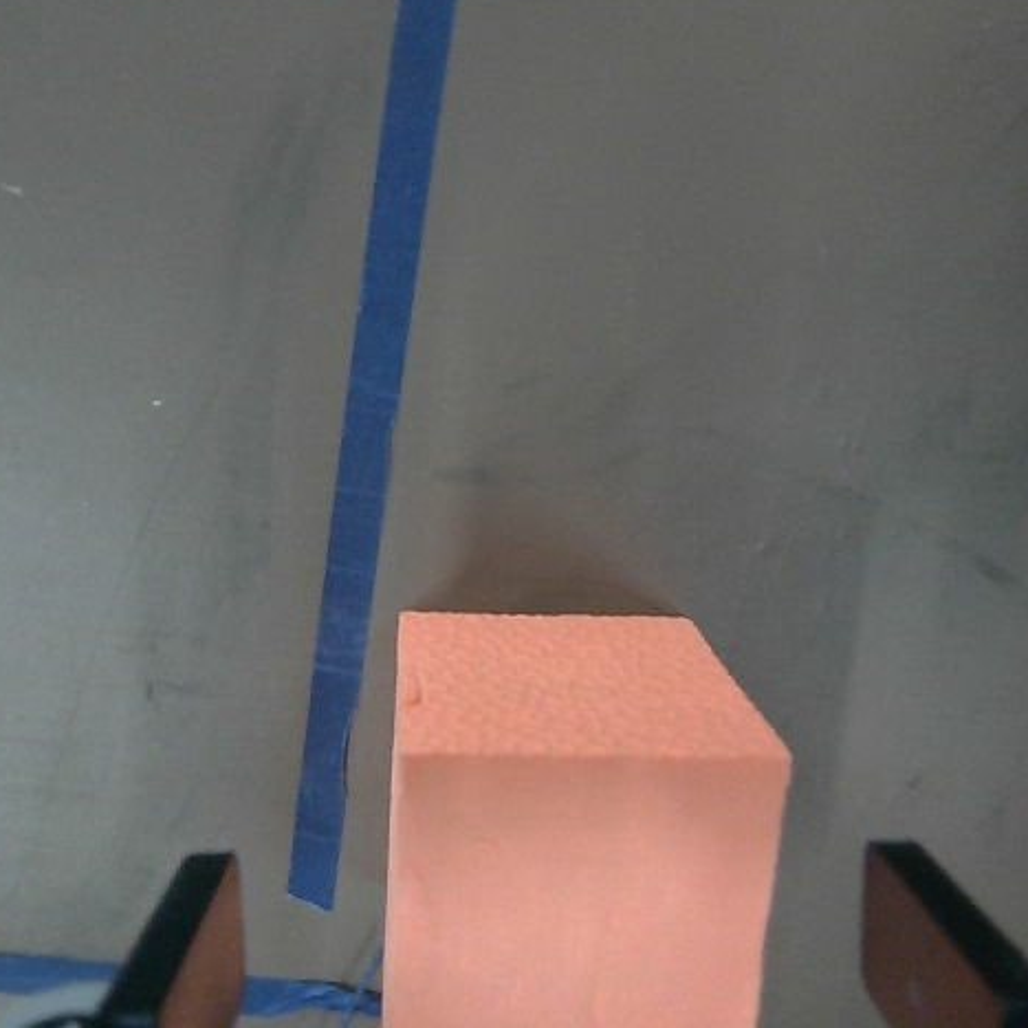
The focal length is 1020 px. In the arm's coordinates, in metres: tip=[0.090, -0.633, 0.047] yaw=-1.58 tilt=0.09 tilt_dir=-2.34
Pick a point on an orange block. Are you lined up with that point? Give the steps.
Orange block: at (588, 780)
Going straight down, the gripper lands at: (545, 871)
Offset right in the image ~ 0.006 m
Offset up in the image ~ 0.017 m
Image right, in the arm's axes = (cos(yaw), sin(yaw)) = (cos(-1.58), sin(-1.58)) = (-0.009, -1.000)
Image up, in the arm's axes = (-sin(yaw), cos(yaw)) = (1.000, -0.009)
Move = offset right * image right + offset up * image up = 0.006 * (-0.009, -1.000) + 0.017 * (1.000, -0.009) = (0.017, -0.006) m
Goal = tip + move = (0.090, -0.633) + (0.017, -0.006) = (0.107, -0.639) m
Distance to move = sqrt(0.017**2 + (-0.006)**2) = 0.018 m
Lined up (within 0.02 m)? 0.018 < 0.02, so yes
